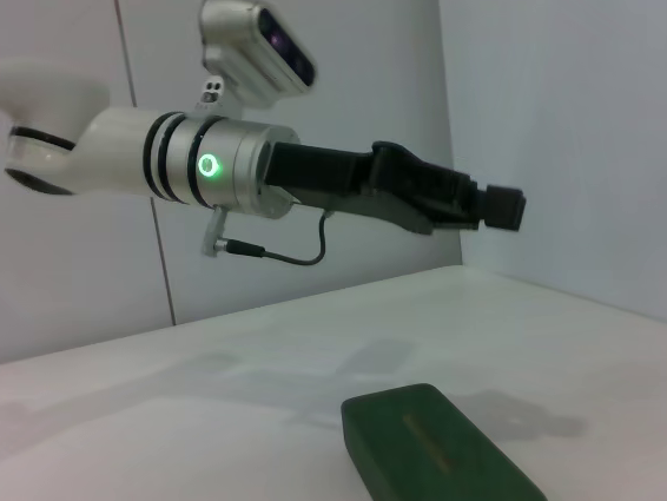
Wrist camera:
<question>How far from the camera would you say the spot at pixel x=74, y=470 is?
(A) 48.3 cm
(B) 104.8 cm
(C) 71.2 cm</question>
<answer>(A)</answer>
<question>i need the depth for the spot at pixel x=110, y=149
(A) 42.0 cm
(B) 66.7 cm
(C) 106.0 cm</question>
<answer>(A)</answer>
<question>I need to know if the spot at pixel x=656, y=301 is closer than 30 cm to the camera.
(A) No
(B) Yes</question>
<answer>(A)</answer>
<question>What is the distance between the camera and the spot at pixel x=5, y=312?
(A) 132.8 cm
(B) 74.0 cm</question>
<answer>(B)</answer>
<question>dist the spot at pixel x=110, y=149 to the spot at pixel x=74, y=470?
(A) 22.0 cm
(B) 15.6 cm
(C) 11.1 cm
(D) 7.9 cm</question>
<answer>(A)</answer>
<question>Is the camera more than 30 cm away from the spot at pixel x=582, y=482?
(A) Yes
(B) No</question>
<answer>(A)</answer>
